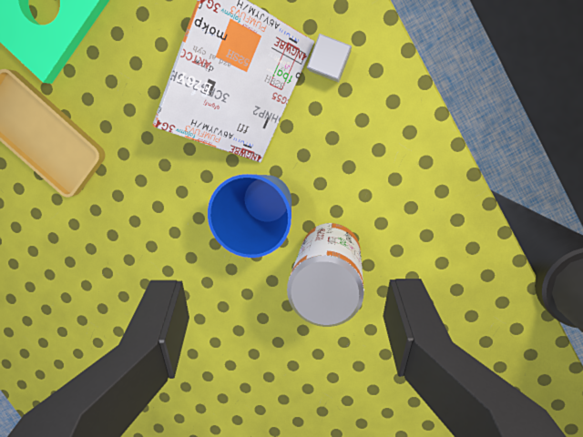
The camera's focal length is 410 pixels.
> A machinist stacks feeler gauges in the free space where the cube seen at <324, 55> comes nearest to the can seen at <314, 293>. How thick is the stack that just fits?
15 centimeters
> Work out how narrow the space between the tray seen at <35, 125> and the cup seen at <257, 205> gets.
17 centimeters
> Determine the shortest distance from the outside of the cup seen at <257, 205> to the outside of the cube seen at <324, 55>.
11 centimeters
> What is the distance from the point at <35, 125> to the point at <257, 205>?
28 centimeters
